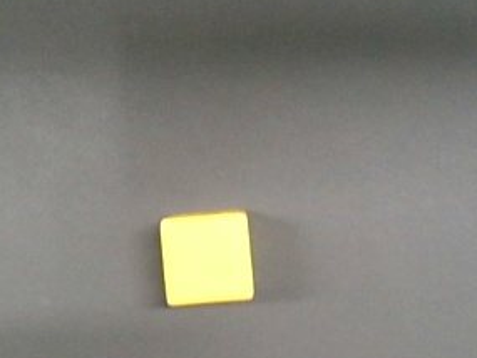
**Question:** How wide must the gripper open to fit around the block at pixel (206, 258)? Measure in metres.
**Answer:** around 0.050 m

